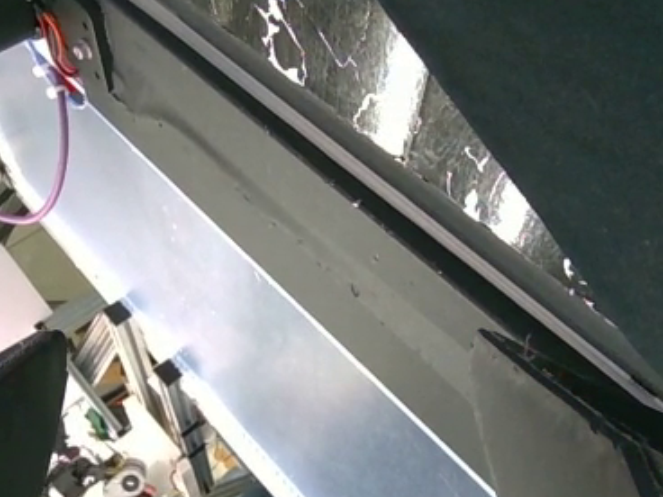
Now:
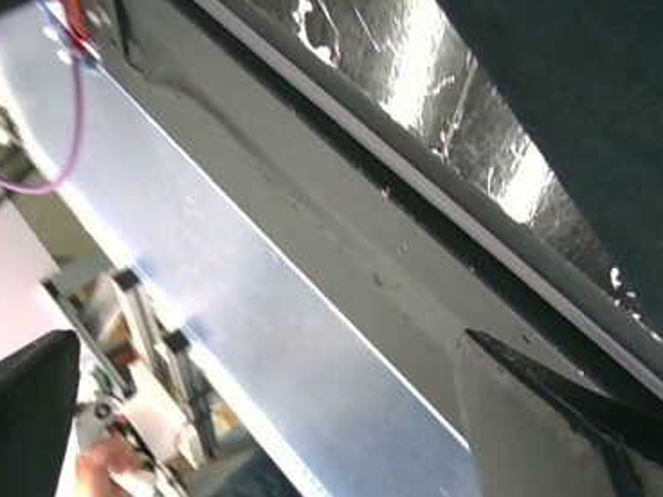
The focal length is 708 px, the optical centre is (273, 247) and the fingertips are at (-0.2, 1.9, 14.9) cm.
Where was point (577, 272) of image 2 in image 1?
[534, 266]
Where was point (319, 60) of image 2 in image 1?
[289, 80]
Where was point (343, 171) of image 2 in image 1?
[316, 186]
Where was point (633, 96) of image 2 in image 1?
[566, 92]
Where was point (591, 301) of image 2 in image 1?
[549, 293]
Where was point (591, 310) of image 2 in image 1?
[550, 302]
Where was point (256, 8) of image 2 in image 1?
[229, 35]
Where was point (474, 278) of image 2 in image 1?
[443, 281]
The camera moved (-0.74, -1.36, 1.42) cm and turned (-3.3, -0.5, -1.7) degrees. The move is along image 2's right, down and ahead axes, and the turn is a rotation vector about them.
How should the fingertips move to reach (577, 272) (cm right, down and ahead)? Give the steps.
In image 1: (534, 266)
Lens distortion: small
Corrected for the turn = (534, 266) rotated by (3.3, 0.5, 1.7) degrees = (541, 233)
Disparity in y = 233 − 272 = -39 px
Pixels from centre = 233 − 247 = -14 px
Depth = (focal length × move down − pixels from centre × move ahead) ÷ disparity = (708 × (-1.36) − (-14) × 1.42) ÷ (-39) = (-962.88 − (-19.88)) ÷ (-39) = -943 ÷ (-39) = 24.2 cm
Right of the camera = (x − centre x) × depth ÷ focal length = (577 − 273) × 24.2 ÷ 708 = 10.4 cm
Down from the camera = (y − centre y) × depth ÷ focal length = (272 − 247) × 24.2 ÷ 708 = 0.9 cm
From the fingertips = (right, down, depth) − fingertips = (10.4, 0.9, 24.2) − (-0.2, 1.9, 14.9) = (10.6, -1.0, 9.3) cm
Is that point where the fingertips would close? no
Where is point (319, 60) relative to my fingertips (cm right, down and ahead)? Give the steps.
In image 1: (289, 80)
Lens distortion: small
Corrected for the turn = (289, 80) rotated by (3.3, 0.5, 1.7) degrees = (301, 37)
Disparity in y = 37 − 60 = -23 px
Pixels from centre = 37 − 247 = -210 px
Depth = (focal length × move down − pixels from centre × move ahead) ÷ disparity = (708 × (-1.36) − (-210) × 1.42) ÷ (-23) = (-962.88 − (-298.2)) ÷ (-23) = -664.68 ÷ (-23) = 28.9 cm
Right of the camera = (x − centre x) × depth ÷ focal length = (319 − 273) × 28.9 ÷ 708 = 1.9 cm
Down from the camera = (y − centre y) × depth ÷ focal length = (60 − 247) × 28.9 ÷ 708 = -7.6 cm
From the fingertips = (right, down, depth) − fingertips = (1.9, -7.6, 28.9) − (-0.2, 1.9, 14.9) = (2.1, -9.5, 14.0) cm
Is that point where the fingertips would close? no
